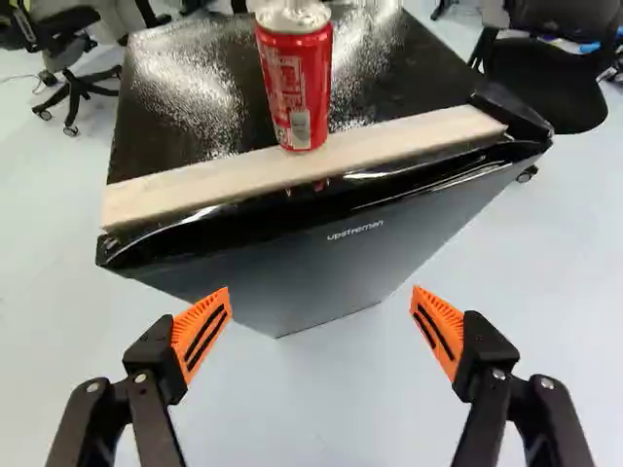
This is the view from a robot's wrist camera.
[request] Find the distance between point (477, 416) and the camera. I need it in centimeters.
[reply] 8.9 centimetres
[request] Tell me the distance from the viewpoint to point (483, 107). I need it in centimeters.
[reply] 27.1 centimetres
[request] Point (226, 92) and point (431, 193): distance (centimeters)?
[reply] 27.1 centimetres
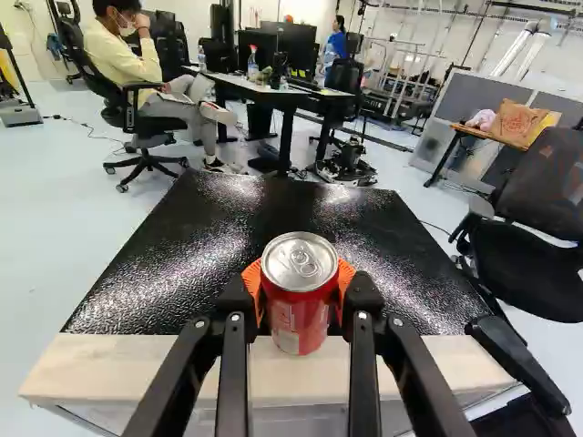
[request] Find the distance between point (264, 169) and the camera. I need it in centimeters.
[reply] 234.1 centimetres
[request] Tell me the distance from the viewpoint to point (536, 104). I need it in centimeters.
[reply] 213.3 centimetres
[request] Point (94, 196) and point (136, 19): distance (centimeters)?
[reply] 118.3 centimetres
